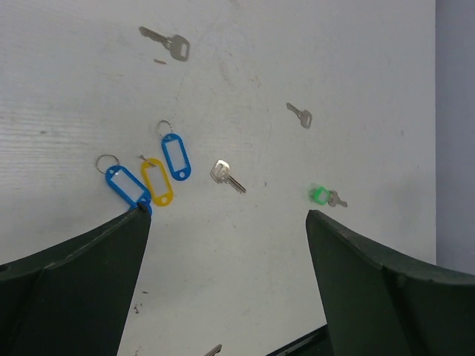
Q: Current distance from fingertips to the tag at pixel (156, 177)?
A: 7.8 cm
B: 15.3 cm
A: B: 15.3 cm
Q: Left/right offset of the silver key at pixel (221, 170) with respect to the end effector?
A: left: 1.3 cm
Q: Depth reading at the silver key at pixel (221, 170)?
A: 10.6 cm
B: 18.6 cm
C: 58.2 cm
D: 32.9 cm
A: D: 32.9 cm
